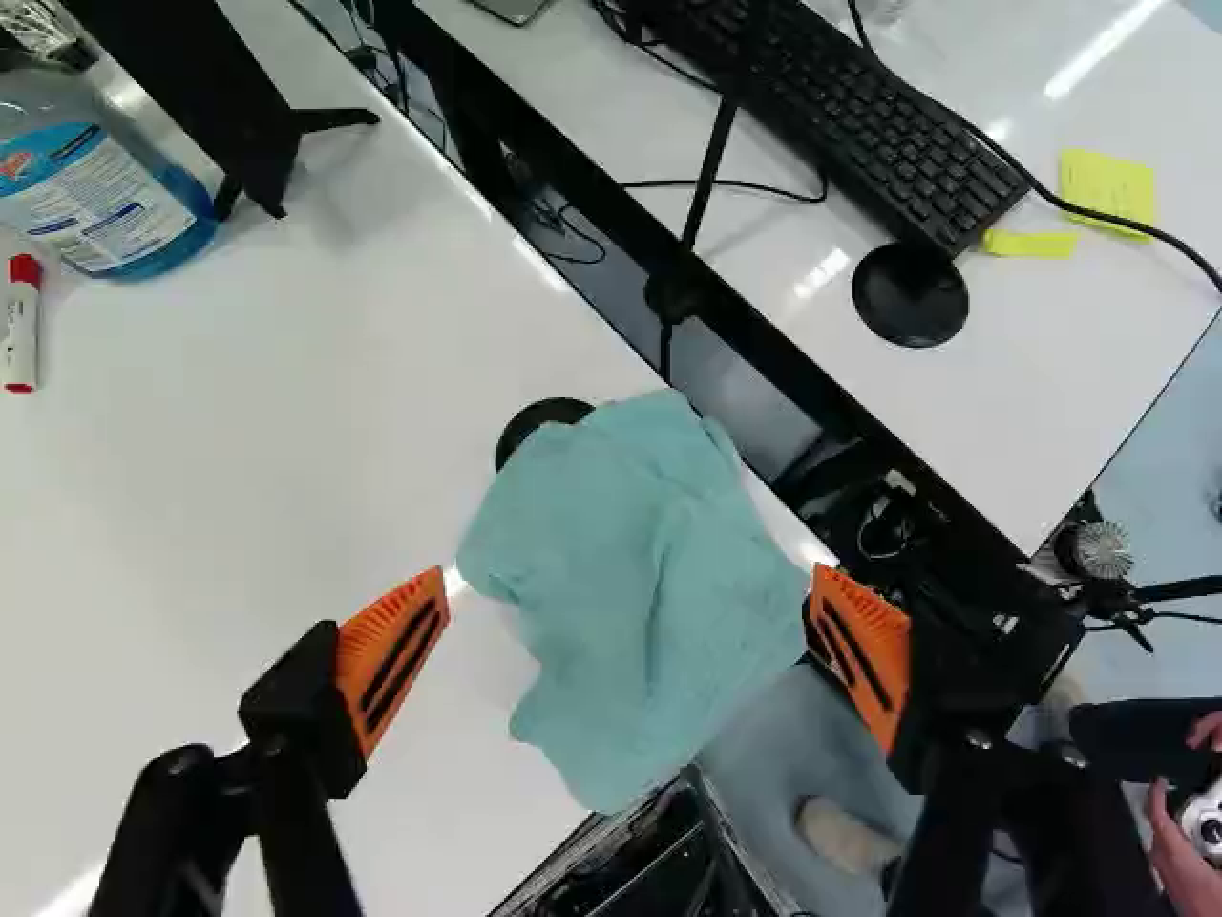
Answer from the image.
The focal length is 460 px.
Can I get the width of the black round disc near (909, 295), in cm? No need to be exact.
9
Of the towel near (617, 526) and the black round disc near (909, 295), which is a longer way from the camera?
black round disc
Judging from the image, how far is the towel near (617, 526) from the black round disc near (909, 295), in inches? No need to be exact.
11
